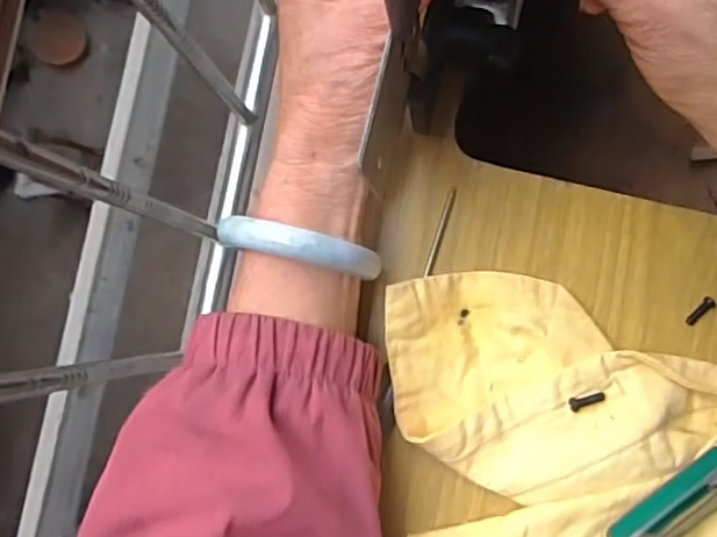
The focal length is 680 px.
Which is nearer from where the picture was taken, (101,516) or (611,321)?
(101,516)

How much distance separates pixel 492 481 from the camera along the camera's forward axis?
326 mm

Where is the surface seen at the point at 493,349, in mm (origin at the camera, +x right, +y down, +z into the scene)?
(70, 41, 337)

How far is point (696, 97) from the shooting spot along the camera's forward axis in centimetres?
23.3

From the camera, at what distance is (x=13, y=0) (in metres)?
0.404

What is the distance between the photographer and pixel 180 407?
0.279 meters

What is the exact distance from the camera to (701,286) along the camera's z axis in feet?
1.094

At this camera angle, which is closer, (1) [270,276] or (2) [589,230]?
(1) [270,276]

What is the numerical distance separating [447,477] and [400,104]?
7.20 inches

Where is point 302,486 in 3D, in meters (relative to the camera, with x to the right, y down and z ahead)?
(-0.019, 0.083, 0.266)

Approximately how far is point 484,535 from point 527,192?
171 mm

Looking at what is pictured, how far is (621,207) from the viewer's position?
341mm

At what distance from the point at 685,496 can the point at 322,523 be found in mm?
168

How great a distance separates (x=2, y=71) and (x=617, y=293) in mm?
353

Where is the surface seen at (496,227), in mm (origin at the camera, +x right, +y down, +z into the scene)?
(74, -21, 346)

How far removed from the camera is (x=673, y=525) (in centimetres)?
29.9

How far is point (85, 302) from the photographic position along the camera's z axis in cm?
84.6

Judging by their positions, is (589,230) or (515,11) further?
(589,230)

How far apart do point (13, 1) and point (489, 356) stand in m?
0.321

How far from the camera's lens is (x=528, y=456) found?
32.5 cm
